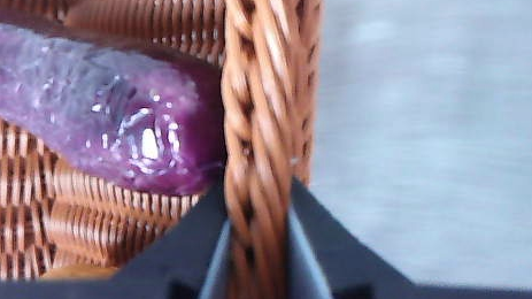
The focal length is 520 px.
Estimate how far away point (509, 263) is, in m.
0.21
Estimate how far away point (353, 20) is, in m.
0.26
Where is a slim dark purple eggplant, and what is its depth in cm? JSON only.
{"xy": [131, 112], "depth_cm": 11.5}
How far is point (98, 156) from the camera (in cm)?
12.1
